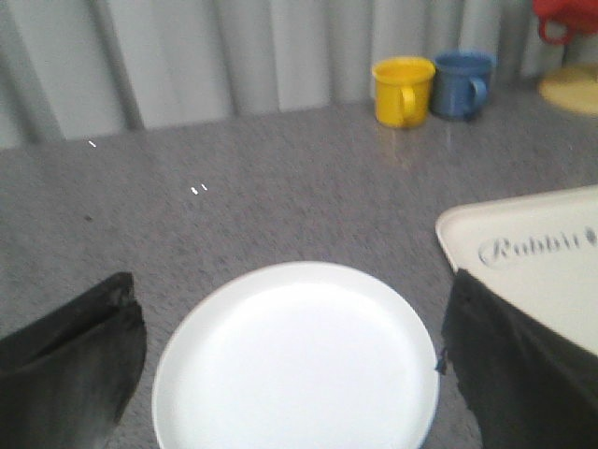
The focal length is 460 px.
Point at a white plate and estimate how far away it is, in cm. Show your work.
Position in the image: (304, 354)
Edges: (162, 355), (434, 355)
Size in pixels = 434 - 162 = 272 px
Physical size: about 18.8 cm
Depth = focal length * physical size / size in pixels = 460 * 18.8 / 272 = 31.8 cm
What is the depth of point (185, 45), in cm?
59.5
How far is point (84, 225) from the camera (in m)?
0.488
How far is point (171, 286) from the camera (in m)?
0.405
